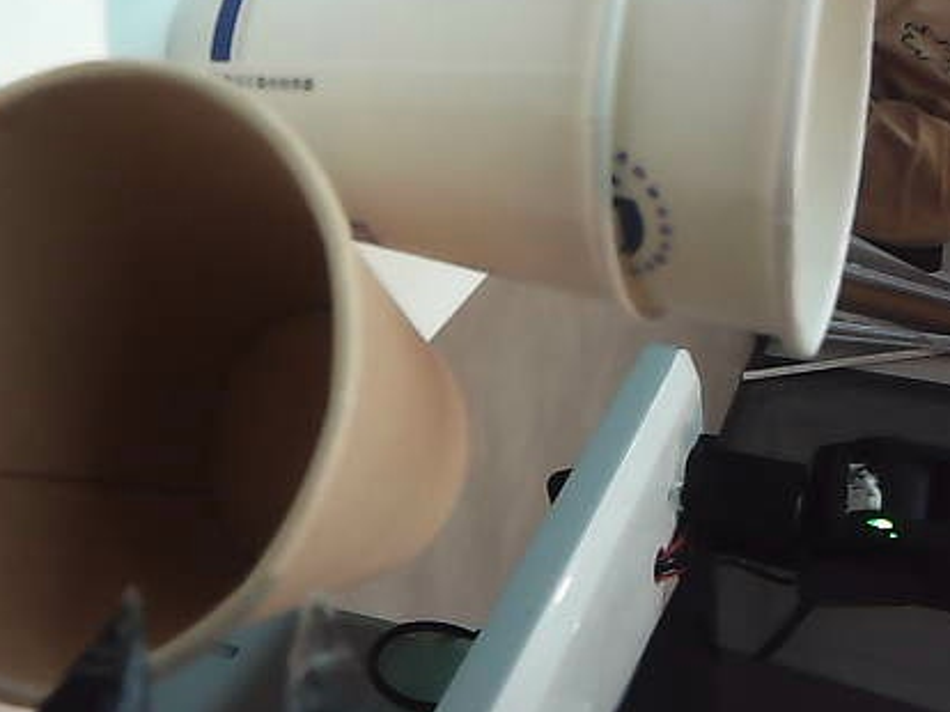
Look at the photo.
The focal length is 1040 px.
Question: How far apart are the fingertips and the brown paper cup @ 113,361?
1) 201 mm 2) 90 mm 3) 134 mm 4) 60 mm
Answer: 2)

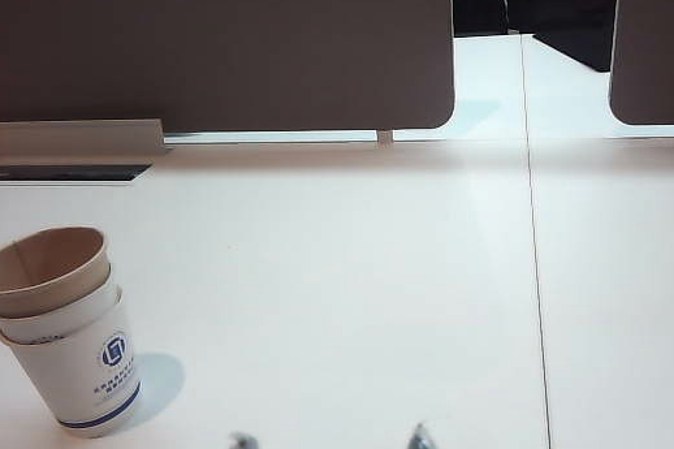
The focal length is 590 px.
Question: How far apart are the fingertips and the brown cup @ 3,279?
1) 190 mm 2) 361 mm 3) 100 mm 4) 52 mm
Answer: 2)

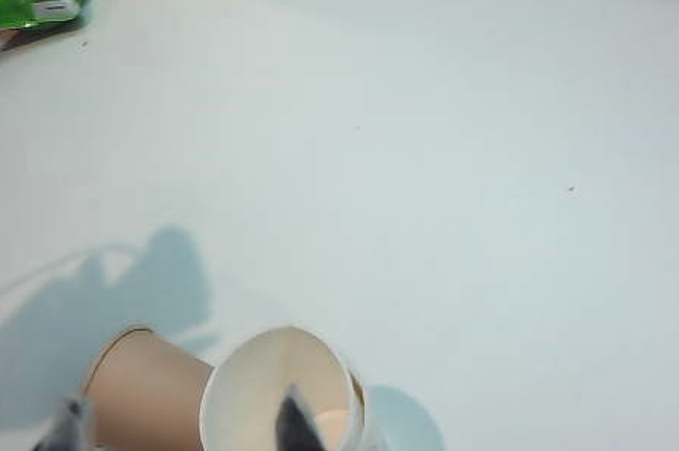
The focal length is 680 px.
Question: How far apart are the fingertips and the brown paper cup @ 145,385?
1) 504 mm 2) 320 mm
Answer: 2)

